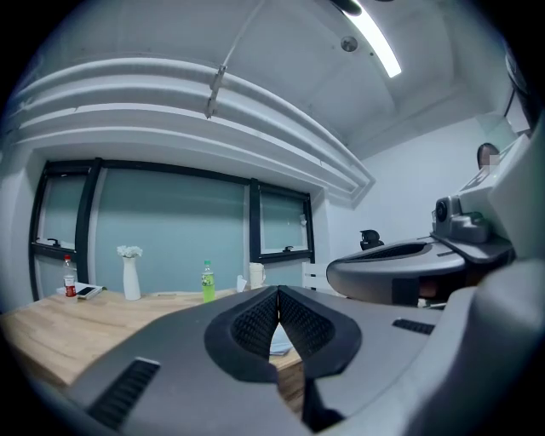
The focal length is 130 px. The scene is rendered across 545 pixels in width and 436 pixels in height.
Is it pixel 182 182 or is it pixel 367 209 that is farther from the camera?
pixel 367 209

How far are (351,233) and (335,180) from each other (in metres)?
0.92

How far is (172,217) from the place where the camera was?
3.173 feet

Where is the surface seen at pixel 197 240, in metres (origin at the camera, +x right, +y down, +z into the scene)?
(-0.709, 0.190, 1.061)

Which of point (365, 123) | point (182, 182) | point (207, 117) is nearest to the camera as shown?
point (207, 117)

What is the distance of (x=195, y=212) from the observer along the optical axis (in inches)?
42.89

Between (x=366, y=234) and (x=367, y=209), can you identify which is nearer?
(x=366, y=234)

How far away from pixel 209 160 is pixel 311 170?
122.4 centimetres

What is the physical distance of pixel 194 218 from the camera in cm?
107.9

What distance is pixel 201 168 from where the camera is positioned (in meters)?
1.11

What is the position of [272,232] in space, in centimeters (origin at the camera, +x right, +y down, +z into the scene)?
(-2.1, 14.6, 151.9)

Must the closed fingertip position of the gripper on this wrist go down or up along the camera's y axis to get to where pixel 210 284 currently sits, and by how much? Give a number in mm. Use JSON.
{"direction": "down", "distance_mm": 265}

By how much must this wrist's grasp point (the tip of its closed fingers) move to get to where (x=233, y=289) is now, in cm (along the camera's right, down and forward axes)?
(-29.5, 43.4, 70.5)

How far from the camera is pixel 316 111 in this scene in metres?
1.80

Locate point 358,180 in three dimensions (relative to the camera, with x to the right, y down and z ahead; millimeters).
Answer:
(1361, -651, 1831)

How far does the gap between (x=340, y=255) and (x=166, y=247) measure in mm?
2048

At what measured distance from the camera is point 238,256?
1253 millimetres

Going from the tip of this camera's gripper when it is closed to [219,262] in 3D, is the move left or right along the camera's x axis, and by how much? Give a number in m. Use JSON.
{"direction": "left", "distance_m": 0.537}

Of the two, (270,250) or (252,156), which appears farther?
(270,250)

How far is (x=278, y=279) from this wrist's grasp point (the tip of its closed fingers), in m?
1.45

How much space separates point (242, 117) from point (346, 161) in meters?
2.00

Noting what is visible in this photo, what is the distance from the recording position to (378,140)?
1.74 meters

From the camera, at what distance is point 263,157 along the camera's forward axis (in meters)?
1.23

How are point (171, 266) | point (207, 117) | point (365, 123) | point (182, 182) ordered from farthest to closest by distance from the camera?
point (365, 123) → point (182, 182) → point (171, 266) → point (207, 117)

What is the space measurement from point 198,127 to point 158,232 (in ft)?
3.15

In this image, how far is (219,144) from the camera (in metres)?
0.98

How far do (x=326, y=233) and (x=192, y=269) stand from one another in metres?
1.55
